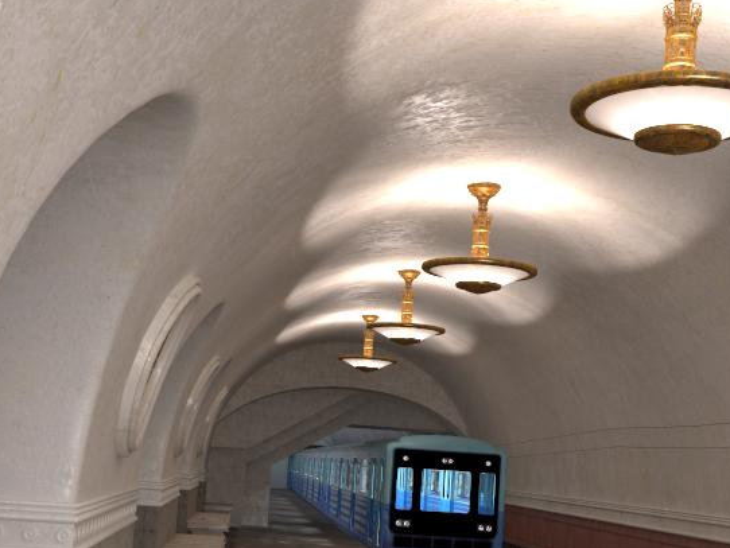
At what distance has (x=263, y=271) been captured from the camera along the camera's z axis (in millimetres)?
11030

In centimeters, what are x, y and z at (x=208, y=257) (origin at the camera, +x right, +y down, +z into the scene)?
(-102, -10, 775)

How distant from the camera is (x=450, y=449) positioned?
68.5 feet

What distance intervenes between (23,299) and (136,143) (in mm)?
1142

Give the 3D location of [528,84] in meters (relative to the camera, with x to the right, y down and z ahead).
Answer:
(1.04, -1.20, 7.72)

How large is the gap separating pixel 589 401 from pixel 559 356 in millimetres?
715

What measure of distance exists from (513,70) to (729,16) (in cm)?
141

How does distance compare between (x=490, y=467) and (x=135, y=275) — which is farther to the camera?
(x=490, y=467)

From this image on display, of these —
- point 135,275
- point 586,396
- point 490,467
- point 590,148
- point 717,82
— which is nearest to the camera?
point 717,82

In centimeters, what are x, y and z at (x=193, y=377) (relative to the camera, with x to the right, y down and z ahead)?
(-176, 106, 1218)

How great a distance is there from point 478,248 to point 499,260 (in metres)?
0.48

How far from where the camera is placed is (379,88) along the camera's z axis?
22.6ft

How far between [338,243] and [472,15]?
6.15 meters

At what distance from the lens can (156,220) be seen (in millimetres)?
5499

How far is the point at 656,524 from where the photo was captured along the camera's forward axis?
1361 centimetres

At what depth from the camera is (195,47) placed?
13.4 ft

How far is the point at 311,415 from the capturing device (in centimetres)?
2567

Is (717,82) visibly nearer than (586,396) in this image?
Yes

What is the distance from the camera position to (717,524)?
38.8ft

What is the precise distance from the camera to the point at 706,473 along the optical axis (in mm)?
12198

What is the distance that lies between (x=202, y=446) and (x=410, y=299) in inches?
215

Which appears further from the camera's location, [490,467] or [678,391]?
[490,467]

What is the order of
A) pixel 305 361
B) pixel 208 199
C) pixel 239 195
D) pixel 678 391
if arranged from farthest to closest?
pixel 305 361
pixel 678 391
pixel 239 195
pixel 208 199
